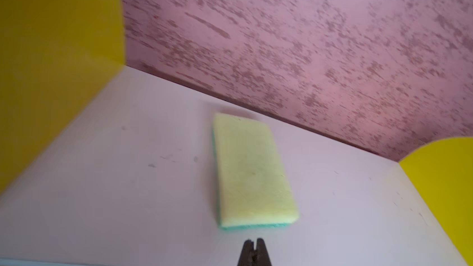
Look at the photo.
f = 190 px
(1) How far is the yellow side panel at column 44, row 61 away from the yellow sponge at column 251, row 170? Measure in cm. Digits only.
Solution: 16.2
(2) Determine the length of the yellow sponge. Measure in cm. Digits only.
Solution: 11.3
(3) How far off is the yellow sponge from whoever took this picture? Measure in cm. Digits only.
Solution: 18.2
